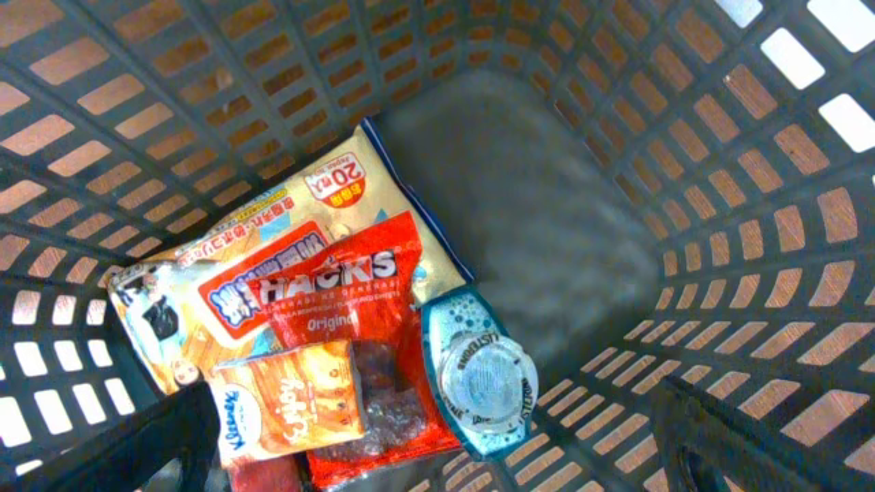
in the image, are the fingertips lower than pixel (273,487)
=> No.
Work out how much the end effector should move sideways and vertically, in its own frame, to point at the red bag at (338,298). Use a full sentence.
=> Move the gripper 60 millimeters to the left and 72 millimeters down.
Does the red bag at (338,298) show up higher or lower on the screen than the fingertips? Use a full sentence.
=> The red bag at (338,298) is higher in the photo.
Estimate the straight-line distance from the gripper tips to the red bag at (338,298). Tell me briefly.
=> The red bag at (338,298) is 180 millimeters away.
